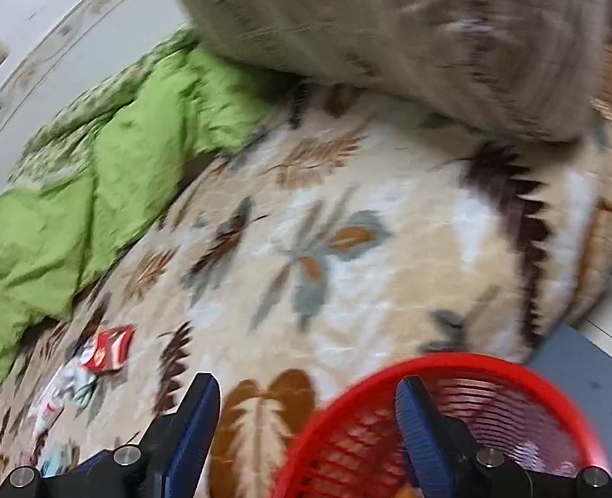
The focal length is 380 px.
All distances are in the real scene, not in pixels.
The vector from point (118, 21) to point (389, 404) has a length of forty-six inches.
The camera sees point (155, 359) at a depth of seventeen inches.
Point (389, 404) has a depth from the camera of nine inches.
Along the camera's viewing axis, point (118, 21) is thirty-four inches out.
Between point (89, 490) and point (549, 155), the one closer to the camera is point (89, 490).
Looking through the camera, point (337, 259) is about fourteen inches away.
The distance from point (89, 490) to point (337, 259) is twelve inches.
